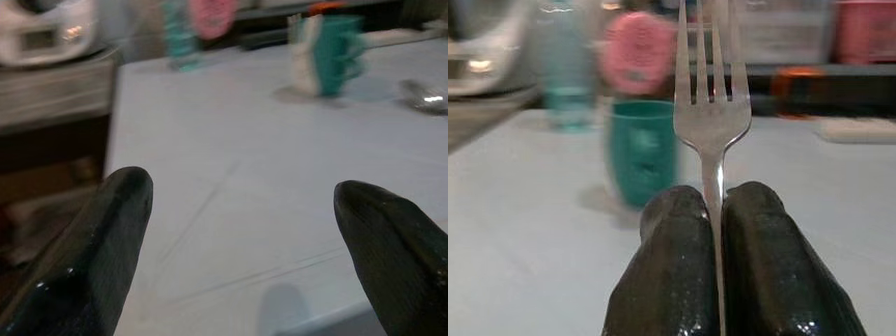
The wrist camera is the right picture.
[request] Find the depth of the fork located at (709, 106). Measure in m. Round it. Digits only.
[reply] 0.13
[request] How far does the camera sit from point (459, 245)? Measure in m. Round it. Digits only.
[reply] 0.35
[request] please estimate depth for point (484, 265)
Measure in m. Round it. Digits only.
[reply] 0.32
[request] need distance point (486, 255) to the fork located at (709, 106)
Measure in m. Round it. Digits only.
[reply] 0.28
